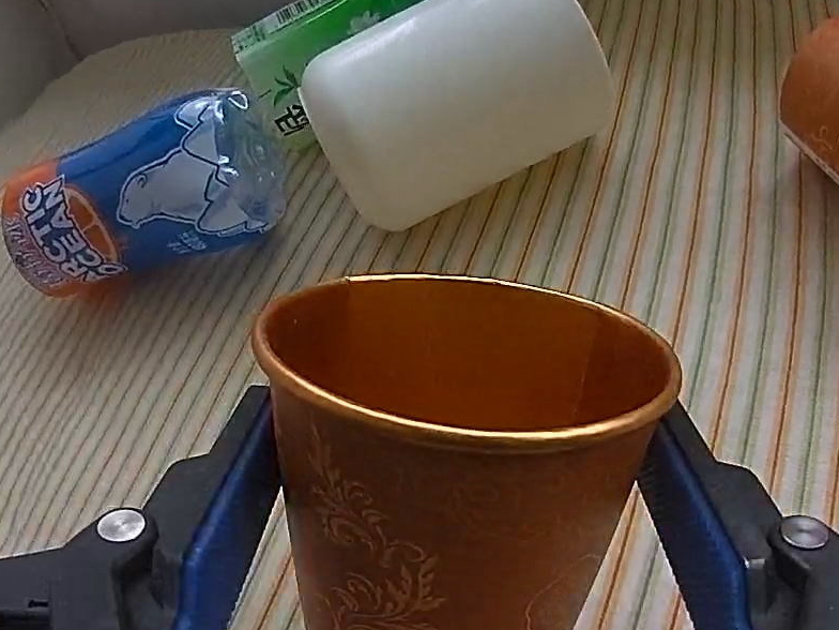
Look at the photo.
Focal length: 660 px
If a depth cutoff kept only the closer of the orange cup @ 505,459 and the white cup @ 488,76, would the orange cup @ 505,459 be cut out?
no
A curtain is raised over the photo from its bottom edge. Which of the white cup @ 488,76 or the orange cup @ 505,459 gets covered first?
the orange cup
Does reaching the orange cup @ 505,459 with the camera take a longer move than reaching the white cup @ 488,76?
no
